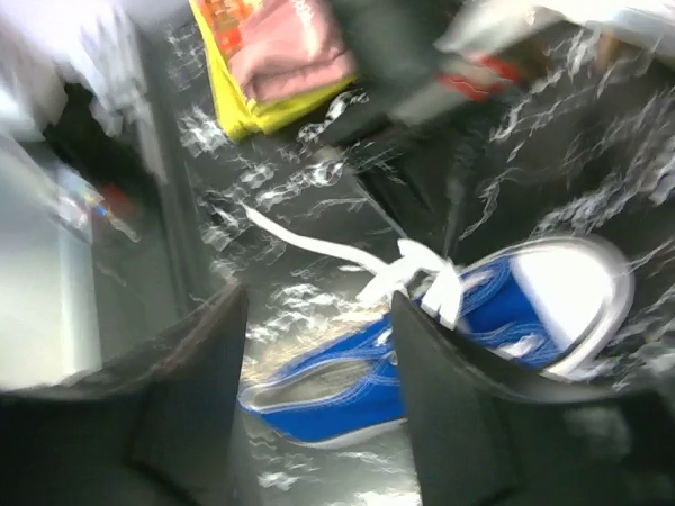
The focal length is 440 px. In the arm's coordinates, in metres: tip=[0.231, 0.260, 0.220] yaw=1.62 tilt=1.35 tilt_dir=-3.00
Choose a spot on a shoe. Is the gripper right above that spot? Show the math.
Shoe: at (546, 300)
Going straight down, the gripper lands at: (425, 383)
Offset right in the picture ≈ 0.088 m
Offset up in the picture ≈ 0.040 m
Picture right, in the arm's axes = (cos(yaw), sin(yaw)) = (cos(1.62), sin(1.62)) = (-0.049, 0.999)
Picture up, in the arm's axes = (-sin(yaw), cos(yaw)) = (-0.999, -0.049)
Move = offset right × picture right + offset up × picture up = 0.088 × (-0.049, 0.999) + 0.040 × (-0.999, -0.049) = (-0.044, 0.086) m
Goal = tip + move = (0.231, 0.260) + (-0.044, 0.086) = (0.187, 0.346) m
Distance to move = √((-0.044)² + 0.086²) = 0.097 m
Lined up (within 0.02 m)? 0.097 ≥ 0.02, so no
